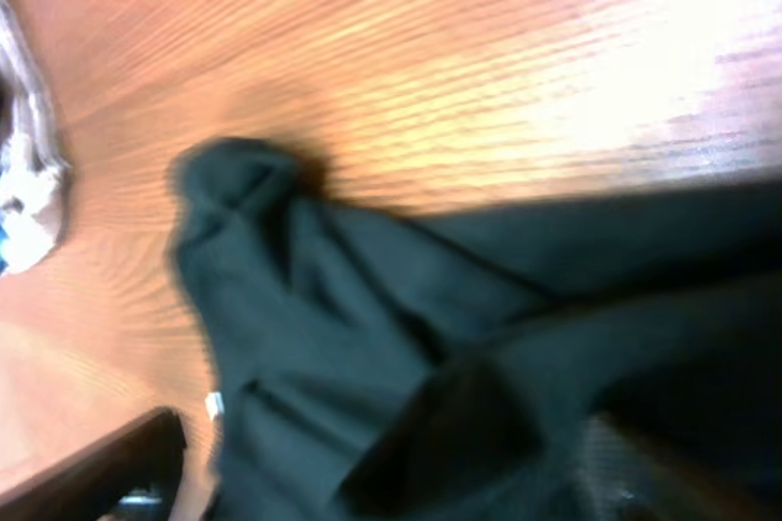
- find the forward offset of the dark fabric at (428,340) from the fingertips along the gripper's pointing direction
1) 0.042m
2) 0.068m
3) 0.016m
4) 0.026m
- 2
- What side-to-side motion aligns the claw with the dark fabric at (428,340) (m)?
- 0.015m right
